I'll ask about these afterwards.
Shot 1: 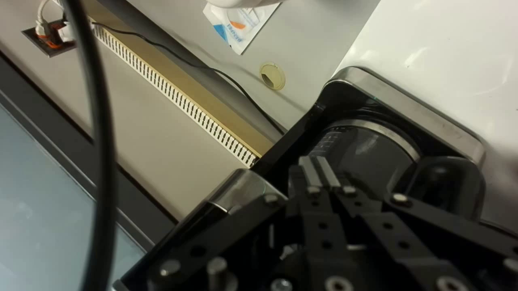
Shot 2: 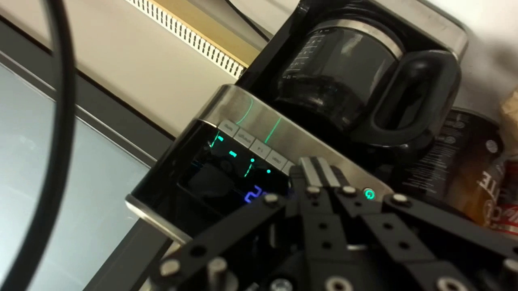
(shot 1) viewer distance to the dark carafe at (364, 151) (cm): 32.5
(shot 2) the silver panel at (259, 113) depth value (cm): 26.1
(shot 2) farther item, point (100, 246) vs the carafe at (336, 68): point (100, 246)
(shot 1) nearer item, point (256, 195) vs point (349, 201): point (349, 201)
